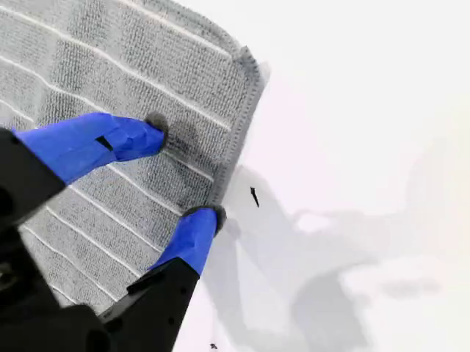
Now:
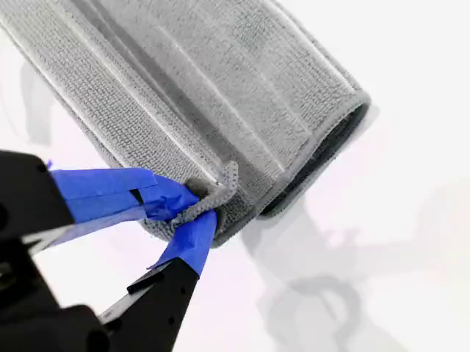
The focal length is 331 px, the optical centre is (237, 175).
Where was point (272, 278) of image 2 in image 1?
out of view
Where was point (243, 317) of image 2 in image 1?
out of view
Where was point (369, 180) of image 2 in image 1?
out of view
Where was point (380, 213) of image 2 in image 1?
out of view
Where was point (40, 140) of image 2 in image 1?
out of view
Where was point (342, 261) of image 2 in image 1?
out of view
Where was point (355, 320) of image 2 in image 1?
out of view
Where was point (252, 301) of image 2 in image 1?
out of view
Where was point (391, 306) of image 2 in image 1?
out of view
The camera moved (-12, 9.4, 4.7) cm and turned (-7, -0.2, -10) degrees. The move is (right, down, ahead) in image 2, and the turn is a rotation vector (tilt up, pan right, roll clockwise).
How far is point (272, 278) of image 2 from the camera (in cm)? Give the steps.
In image 1: out of view, so can't triangulate
Estimated depth ≈ 21.0 cm
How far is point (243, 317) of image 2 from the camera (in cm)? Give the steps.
In image 1: out of view, so can't triangulate
Estimated depth ≈ 22.8 cm
